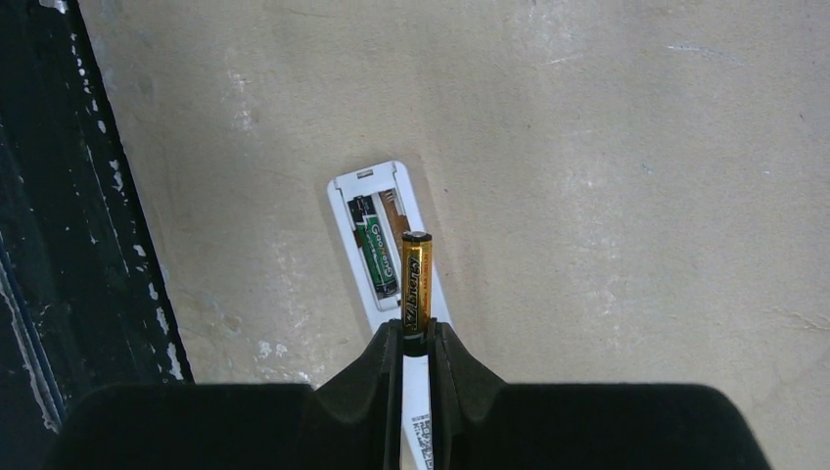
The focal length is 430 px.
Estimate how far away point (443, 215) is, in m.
0.20
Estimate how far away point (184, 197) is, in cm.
19.8
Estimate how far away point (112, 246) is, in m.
0.20
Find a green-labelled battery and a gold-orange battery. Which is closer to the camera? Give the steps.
Green-labelled battery: at (361, 206), depth ≈ 18.2 cm
Gold-orange battery: at (416, 240), depth ≈ 13.7 cm
Comparison: 13.7 < 18.2
Closer to the camera: gold-orange battery
